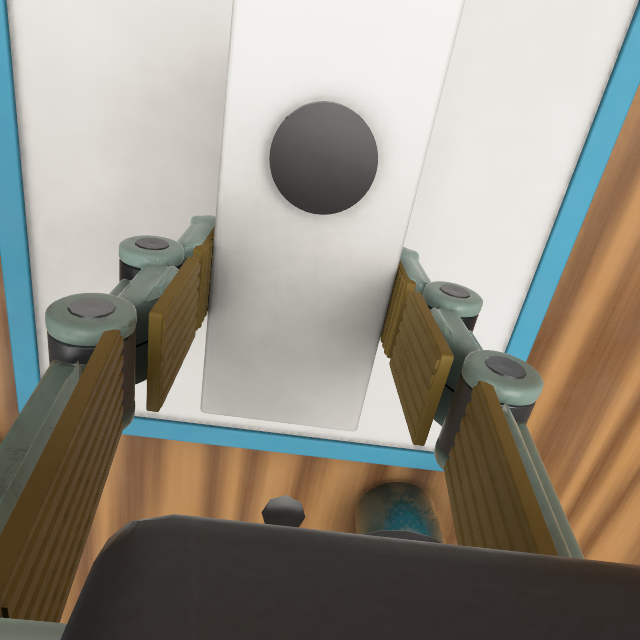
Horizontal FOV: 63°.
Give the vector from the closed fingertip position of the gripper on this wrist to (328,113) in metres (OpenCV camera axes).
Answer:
(0.010, -0.053, -0.040)

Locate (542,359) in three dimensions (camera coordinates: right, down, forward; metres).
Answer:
(0.175, 0.031, 0.406)

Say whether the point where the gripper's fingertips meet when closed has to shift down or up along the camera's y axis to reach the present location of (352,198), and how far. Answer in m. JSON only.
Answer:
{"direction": "up", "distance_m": 0.029}

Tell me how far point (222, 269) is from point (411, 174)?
3.03 inches

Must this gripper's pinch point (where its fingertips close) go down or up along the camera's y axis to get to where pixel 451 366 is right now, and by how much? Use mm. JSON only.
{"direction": "down", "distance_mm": 26}

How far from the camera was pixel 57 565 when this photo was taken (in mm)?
87

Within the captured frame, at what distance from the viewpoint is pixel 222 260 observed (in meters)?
0.193

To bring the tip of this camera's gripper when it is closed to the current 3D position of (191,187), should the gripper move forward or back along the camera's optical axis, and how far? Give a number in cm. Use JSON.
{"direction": "forward", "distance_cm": 12.7}

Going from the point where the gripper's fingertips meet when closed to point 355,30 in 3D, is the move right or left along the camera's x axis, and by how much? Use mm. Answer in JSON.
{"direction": "right", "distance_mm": 18}

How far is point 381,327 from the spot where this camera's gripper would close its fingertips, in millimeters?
36

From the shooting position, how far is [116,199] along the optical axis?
33.4 cm

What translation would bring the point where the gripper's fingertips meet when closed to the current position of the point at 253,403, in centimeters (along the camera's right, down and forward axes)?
(-2.1, 4.8, 1.8)

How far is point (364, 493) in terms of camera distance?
0.467 m

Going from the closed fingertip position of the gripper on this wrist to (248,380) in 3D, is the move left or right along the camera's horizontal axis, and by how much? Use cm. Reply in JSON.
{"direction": "left", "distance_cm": 2.3}

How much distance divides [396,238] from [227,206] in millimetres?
62

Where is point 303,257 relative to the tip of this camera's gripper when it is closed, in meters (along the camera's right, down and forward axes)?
(0.001, -0.011, -0.012)

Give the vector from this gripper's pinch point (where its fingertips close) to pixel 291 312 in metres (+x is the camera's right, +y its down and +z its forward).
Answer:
(-0.004, 0.010, -0.002)

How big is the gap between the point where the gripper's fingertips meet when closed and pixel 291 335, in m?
0.019

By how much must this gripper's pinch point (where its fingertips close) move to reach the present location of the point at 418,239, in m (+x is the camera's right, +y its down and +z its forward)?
(0.074, -0.042, 0.146)

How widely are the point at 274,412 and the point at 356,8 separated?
0.154 m
